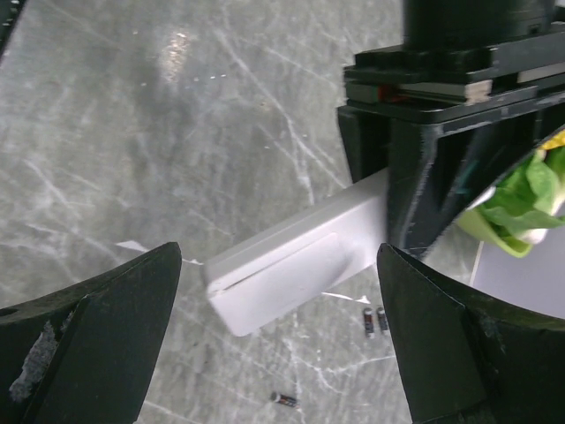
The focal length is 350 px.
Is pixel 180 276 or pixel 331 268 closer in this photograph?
pixel 331 268

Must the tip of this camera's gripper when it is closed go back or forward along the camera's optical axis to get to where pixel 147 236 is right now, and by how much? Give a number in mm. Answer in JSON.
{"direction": "forward", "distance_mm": 133}

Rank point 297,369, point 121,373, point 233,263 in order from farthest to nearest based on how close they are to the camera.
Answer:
point 297,369 → point 233,263 → point 121,373

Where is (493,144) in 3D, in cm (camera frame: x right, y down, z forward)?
(8.8, -2.8, 14.9)

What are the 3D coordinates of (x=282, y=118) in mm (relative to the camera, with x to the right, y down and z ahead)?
(-6, -92, 350)

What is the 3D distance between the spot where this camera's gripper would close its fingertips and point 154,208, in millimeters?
171

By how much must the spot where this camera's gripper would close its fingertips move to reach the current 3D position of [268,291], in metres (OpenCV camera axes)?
(-0.004, 0.017, 0.003)

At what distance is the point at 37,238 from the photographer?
23.8cm

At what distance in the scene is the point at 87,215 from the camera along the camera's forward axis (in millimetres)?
255

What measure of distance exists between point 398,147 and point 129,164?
0.702ft

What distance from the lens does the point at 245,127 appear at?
12.83 inches

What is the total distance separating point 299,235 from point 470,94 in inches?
3.18

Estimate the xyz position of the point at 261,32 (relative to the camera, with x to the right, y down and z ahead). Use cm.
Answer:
(-2.6, -16.7, 32.6)

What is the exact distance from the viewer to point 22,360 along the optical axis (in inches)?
2.51

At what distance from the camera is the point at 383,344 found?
1.613ft

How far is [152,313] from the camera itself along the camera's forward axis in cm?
12.1

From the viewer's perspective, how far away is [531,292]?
589mm

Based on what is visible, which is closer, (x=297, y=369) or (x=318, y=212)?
(x=318, y=212)

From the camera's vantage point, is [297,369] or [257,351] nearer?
[257,351]

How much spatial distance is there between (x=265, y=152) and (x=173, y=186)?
0.097 m

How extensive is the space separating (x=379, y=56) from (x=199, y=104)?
0.622ft

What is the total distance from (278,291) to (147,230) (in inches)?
6.70

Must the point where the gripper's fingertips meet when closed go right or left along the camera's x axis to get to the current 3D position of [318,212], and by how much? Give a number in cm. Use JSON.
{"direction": "right", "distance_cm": 1.8}

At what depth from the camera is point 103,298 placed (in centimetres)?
9.1

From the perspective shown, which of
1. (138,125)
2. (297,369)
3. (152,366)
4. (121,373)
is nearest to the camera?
(121,373)

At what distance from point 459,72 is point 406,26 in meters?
0.049

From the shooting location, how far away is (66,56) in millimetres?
238
